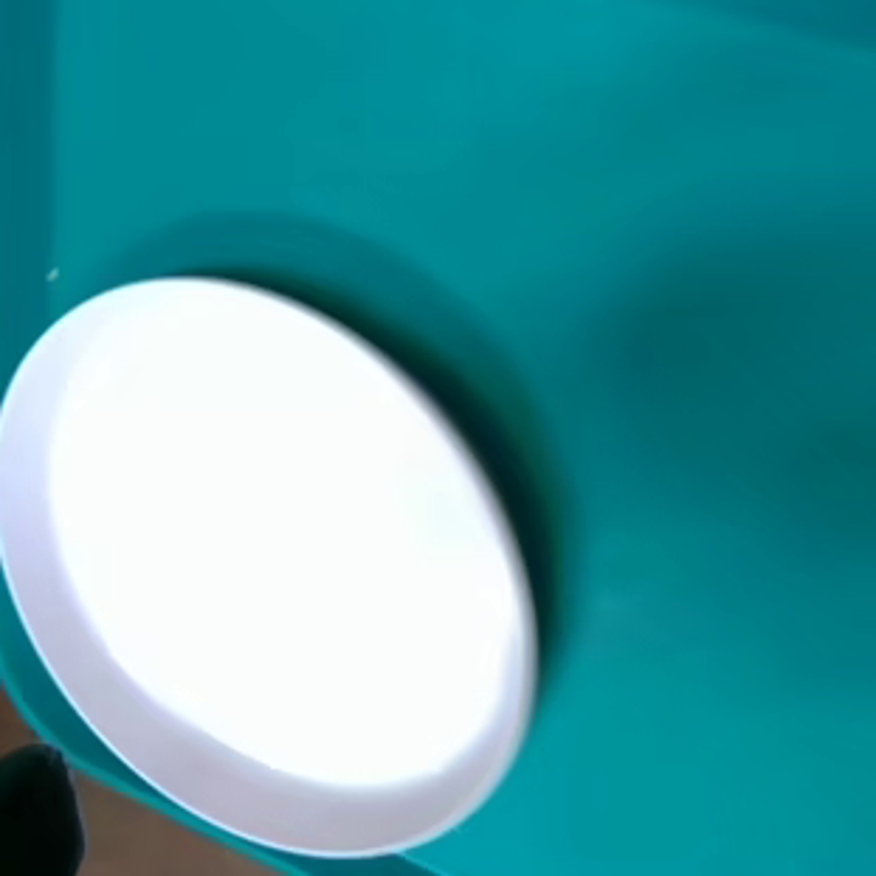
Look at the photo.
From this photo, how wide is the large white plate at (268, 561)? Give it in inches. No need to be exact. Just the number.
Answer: 8
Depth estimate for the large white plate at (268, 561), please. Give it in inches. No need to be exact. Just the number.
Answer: 12
